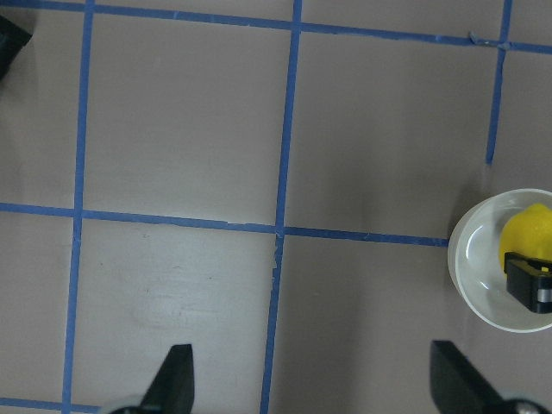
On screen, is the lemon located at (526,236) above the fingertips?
Yes.
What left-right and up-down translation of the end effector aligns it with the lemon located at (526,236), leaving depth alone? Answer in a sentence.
Move 0.227 m to the right and 0.004 m up.
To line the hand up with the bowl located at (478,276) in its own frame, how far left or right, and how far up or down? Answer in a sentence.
The in-plane displacement from the gripper axis to the bowl located at (478,276) amounts to 0.224 m to the right and 0.059 m down.
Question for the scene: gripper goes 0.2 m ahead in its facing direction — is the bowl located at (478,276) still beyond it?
yes
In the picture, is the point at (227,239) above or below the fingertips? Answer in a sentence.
In the picture, the point at (227,239) is above the fingertips.
